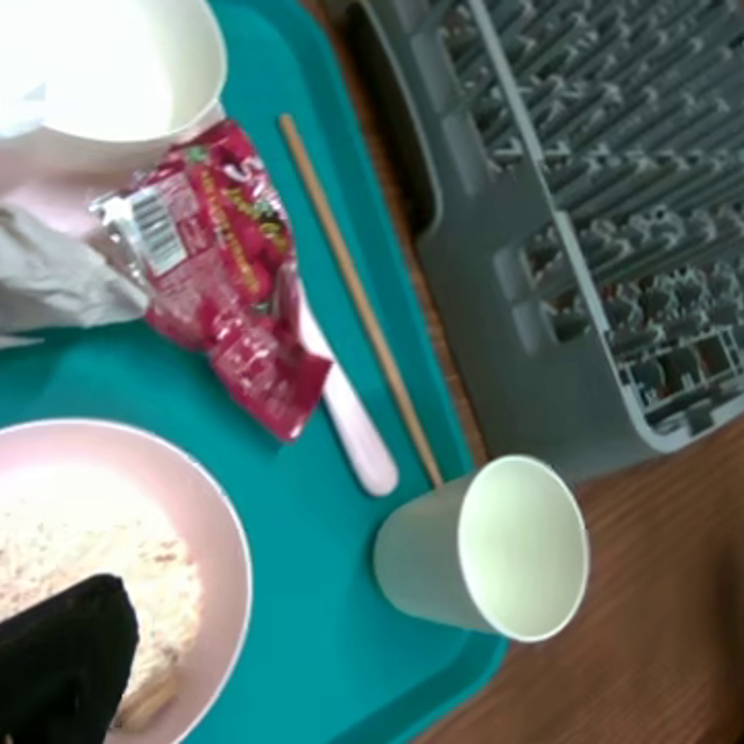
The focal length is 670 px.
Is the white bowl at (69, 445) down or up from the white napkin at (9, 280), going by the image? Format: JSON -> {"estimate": "down"}
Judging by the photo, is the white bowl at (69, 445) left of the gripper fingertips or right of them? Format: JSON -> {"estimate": "left"}
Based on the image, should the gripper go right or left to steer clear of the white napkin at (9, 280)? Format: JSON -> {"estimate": "right"}
